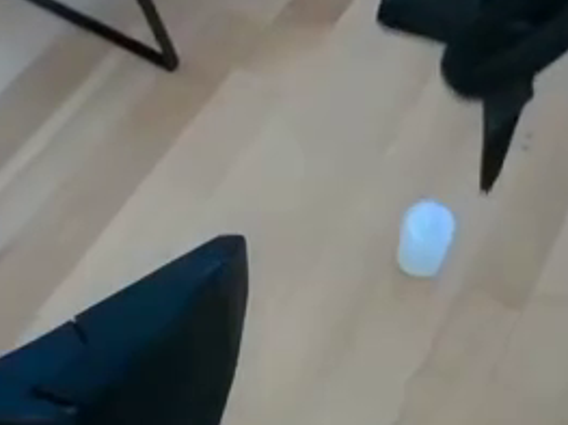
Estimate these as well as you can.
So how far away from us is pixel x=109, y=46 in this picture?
About 58.1 centimetres from the camera.
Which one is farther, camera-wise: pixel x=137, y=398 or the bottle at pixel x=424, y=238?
The bottle at pixel x=424, y=238 lies farther out.
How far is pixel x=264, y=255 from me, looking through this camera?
About 50.0 centimetres from the camera.
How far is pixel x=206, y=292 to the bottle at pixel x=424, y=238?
I get 36.3 centimetres.
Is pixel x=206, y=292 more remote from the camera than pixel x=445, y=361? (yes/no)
No
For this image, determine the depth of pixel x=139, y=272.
It's roughly 50.0 centimetres from the lens.
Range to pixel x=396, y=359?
Approximately 46.4 centimetres.
